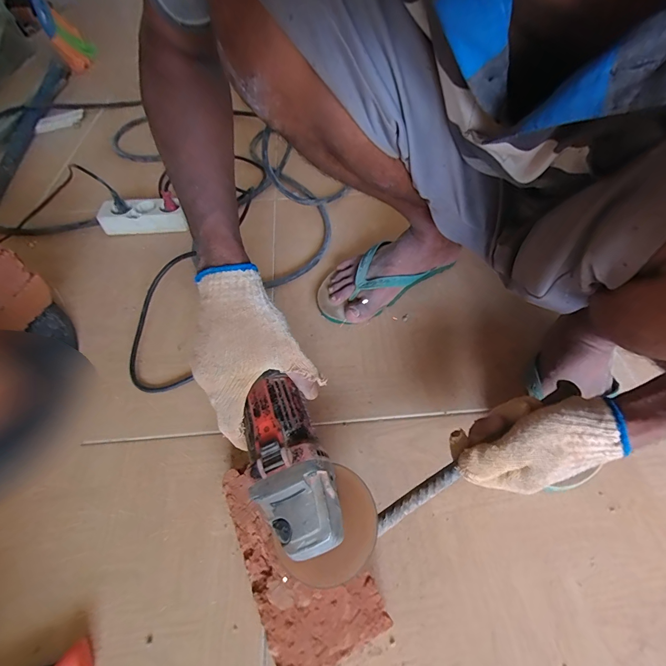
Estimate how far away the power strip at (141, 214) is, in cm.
68.8
